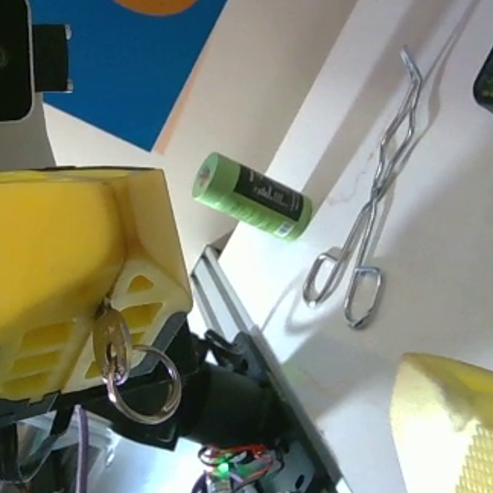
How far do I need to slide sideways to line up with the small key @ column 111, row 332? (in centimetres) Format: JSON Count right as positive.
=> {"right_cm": -1.2}
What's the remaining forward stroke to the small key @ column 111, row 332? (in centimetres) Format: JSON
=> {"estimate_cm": 2.2}
